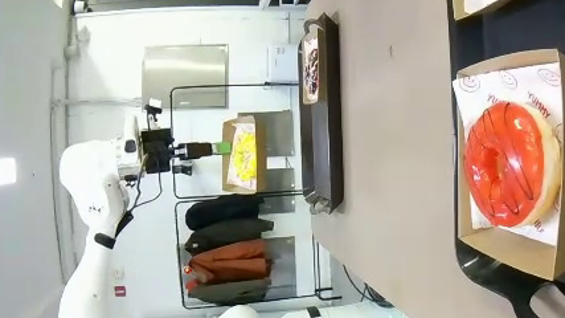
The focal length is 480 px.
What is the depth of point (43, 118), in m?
2.865
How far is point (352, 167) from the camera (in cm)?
82.6
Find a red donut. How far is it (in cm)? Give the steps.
Location: (511, 159)
Opposite edges: (512, 104), (512, 225)
Span in the image = 225 - 104 = 121 px
Actual span ≈ 8.6 cm
Distance from the camera = focal length × actual span / span in the image = 480 × 8.6 / 121 = 34.1 cm
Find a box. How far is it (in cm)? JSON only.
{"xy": [541, 259], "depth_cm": 30.9}
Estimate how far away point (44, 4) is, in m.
2.666
